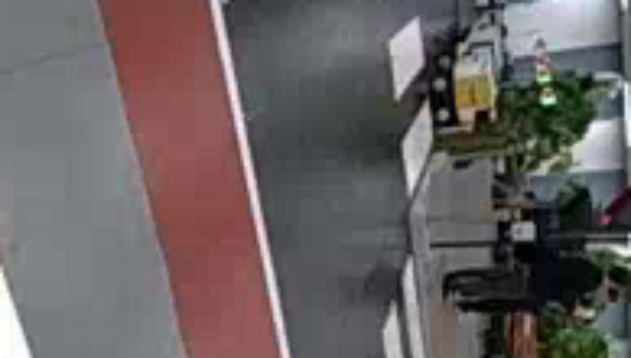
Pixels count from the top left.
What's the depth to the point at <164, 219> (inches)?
93.6 in.

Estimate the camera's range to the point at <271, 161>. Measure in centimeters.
345.1 cm.

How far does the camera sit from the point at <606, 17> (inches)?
563.3 in.

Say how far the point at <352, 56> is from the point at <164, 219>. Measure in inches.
122.8 in.

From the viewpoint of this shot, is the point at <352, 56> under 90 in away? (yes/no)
No.

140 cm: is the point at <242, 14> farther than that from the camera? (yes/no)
Yes.

